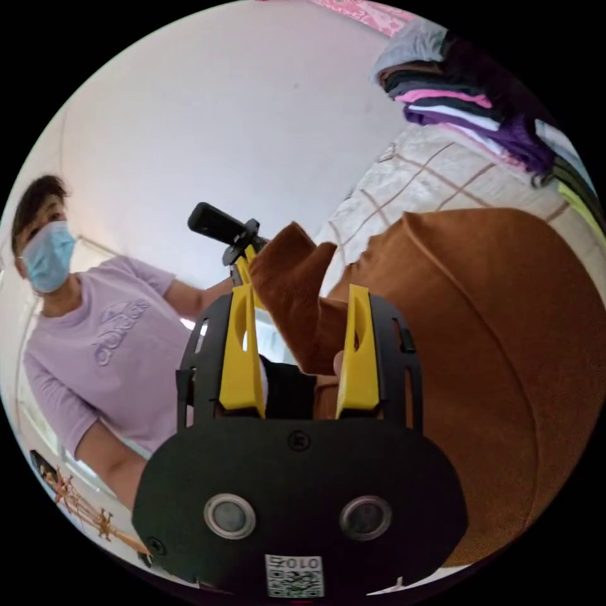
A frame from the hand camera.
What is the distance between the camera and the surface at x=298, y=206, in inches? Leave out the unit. 29.9
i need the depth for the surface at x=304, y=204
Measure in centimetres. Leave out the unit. 74.8
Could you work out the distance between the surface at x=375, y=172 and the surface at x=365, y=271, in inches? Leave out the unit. 18.2
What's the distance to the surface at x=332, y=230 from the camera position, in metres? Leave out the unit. 0.770
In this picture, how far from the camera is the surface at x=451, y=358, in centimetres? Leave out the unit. 19.2
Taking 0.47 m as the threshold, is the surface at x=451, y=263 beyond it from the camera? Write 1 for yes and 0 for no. 0
